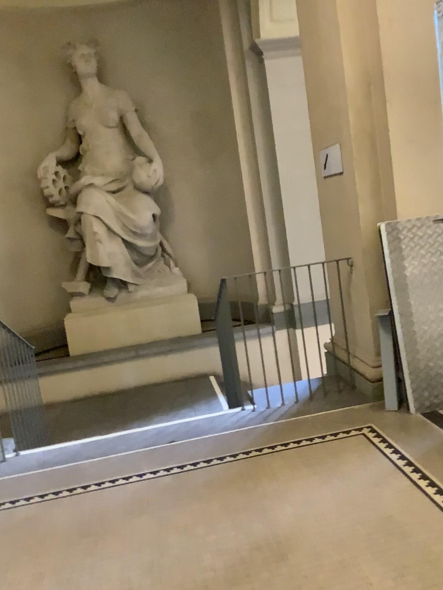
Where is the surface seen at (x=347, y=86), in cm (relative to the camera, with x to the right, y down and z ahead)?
(85, -141, 380)

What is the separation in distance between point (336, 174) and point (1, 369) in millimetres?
2745

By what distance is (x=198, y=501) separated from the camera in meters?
2.98

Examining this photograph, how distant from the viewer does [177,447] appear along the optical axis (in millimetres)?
3667

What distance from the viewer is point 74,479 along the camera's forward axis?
3.42 m

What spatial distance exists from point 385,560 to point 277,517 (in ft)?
1.92

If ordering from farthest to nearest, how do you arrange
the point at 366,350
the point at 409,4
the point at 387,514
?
the point at 366,350
the point at 409,4
the point at 387,514

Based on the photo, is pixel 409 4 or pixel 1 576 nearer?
pixel 1 576

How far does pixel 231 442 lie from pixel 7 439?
159 centimetres

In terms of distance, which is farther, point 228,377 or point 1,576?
point 228,377

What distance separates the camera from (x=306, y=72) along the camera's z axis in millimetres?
4148

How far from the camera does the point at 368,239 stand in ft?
12.8

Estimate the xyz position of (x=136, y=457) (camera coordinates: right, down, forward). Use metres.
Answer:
(-0.53, 1.02, 3.59)

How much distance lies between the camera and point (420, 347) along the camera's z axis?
145 inches

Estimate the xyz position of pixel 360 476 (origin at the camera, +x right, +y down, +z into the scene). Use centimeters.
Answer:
(72, 94, 294)

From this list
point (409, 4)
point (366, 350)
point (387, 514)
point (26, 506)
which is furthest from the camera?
point (366, 350)

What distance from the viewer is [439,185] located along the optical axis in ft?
11.9

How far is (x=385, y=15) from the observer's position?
355 centimetres

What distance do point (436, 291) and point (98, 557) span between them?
254 cm

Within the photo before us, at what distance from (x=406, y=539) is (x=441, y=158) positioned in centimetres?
222

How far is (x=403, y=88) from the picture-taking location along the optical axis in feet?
11.9

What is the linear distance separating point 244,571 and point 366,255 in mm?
2323

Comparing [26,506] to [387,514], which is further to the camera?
[26,506]
